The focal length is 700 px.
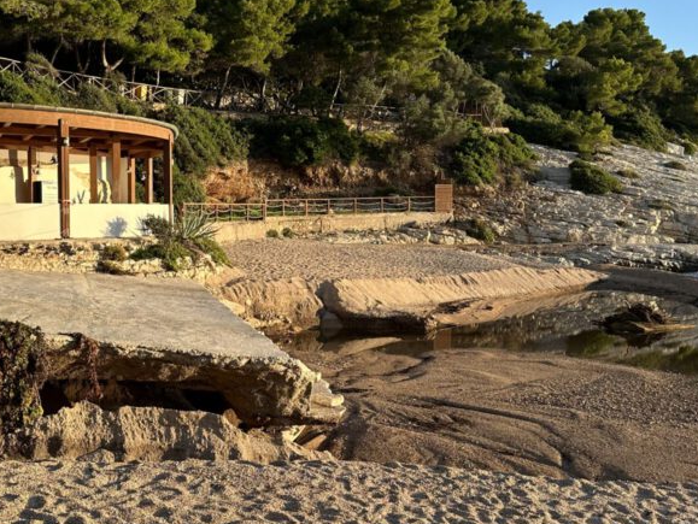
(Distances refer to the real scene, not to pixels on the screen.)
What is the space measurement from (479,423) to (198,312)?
469 cm

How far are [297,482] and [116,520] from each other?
186 cm

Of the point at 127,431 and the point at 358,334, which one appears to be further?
the point at 358,334

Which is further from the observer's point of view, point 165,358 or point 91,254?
point 91,254

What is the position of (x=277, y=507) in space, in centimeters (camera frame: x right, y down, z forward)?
(-58, 196, 564)

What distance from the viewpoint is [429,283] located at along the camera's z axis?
2257 cm

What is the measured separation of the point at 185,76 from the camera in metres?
43.1

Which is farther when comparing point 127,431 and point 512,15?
point 512,15

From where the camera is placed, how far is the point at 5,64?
113 feet

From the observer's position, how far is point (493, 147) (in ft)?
142

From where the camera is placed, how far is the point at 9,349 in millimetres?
7681

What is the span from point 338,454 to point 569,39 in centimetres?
6607

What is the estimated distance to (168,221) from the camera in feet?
58.8

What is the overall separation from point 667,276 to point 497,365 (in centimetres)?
1735

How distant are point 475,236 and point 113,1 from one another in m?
21.3

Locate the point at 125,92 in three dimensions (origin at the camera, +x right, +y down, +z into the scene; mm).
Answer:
(-11849, -9029, 36401)

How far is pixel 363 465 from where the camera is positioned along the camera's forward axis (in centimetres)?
751

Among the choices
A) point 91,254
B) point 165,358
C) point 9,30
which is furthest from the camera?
point 9,30

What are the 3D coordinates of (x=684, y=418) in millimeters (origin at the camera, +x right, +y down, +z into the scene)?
(5283, 2470, 11513)

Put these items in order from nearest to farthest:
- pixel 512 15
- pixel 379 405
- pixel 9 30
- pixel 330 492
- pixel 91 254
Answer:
1. pixel 330 492
2. pixel 379 405
3. pixel 91 254
4. pixel 9 30
5. pixel 512 15

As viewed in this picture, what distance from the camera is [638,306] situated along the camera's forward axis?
20233 millimetres

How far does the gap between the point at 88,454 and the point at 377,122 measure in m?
40.3

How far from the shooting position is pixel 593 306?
77.7ft
